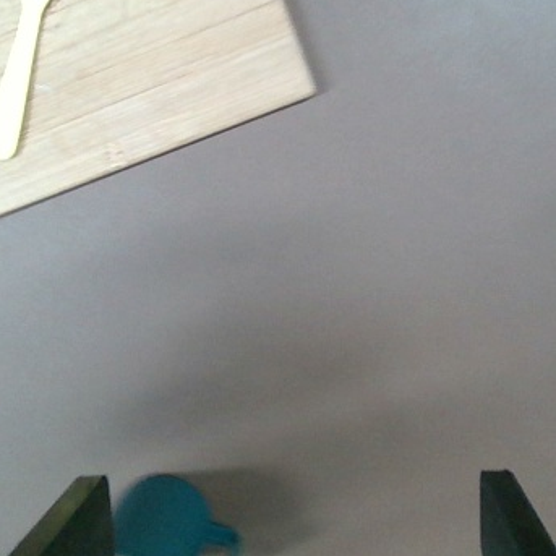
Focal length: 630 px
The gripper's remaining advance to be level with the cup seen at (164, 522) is 0.270 m.
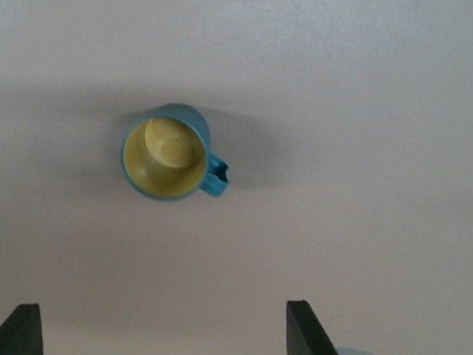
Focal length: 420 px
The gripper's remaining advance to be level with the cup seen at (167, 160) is 0.321 m.
